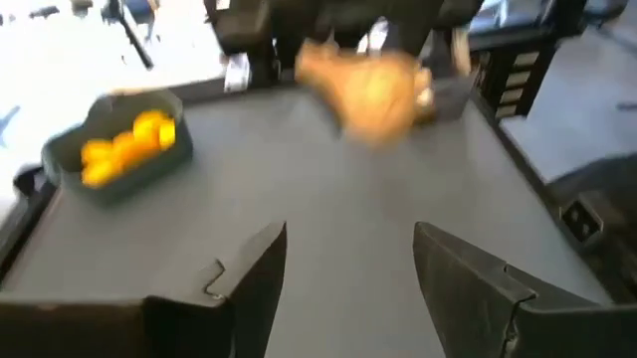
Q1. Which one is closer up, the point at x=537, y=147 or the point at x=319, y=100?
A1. point at x=319, y=100

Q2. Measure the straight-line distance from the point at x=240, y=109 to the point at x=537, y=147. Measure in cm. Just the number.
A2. 152.5

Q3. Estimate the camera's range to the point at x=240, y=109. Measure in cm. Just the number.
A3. 63.8

